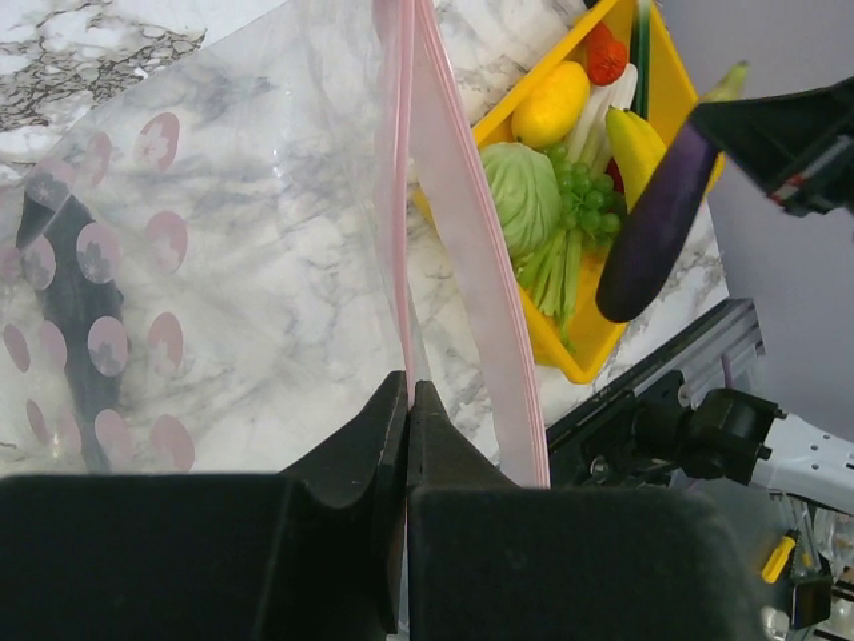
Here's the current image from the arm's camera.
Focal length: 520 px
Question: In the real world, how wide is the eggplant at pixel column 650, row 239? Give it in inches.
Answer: 1.7

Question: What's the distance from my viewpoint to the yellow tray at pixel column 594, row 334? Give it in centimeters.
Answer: 52.5

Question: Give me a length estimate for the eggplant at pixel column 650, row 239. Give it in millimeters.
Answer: 156

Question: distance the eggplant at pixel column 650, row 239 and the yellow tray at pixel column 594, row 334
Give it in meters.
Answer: 0.148

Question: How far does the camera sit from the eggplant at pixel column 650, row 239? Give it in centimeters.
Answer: 39.7

